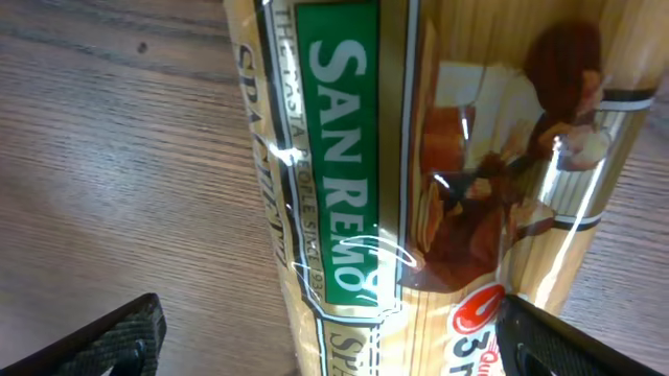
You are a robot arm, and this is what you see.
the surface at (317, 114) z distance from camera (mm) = 63
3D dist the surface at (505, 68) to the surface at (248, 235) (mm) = 96
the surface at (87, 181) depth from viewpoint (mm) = 121
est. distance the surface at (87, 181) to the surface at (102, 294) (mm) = 63
